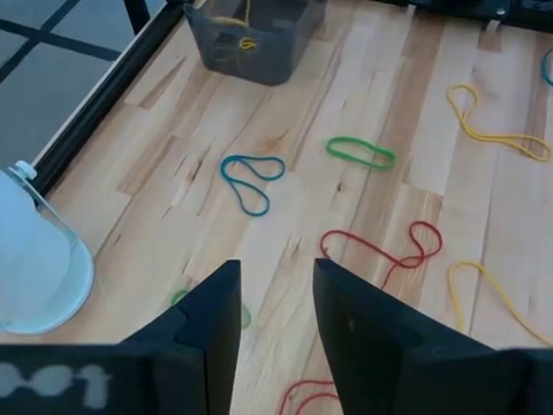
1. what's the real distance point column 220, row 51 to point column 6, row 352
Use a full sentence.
The segment joining point column 220, row 51 and point column 6, row 352 has a length of 47.1 cm.
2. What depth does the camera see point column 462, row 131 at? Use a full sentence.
The camera is separated from point column 462, row 131 by 44.1 cm.
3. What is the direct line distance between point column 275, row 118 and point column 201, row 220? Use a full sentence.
Point column 275, row 118 and point column 201, row 220 are 15.8 cm apart.
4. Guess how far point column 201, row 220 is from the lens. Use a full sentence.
Point column 201, row 220 appears at a camera distance of 38.6 cm.
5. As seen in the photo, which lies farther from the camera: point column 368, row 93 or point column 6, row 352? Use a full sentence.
Looking at point column 368, row 93 and point column 6, row 352, the one further back is point column 368, row 93.
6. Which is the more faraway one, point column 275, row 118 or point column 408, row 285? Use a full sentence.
Depth comparison of point column 275, row 118 and point column 408, row 285: the farther is point column 275, row 118.
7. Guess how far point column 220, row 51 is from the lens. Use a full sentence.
The camera's distance to point column 220, row 51 comes out to 45.4 cm.
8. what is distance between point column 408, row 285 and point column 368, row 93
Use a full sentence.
The distance from point column 408, row 285 to point column 368, row 93 is 24.1 cm.
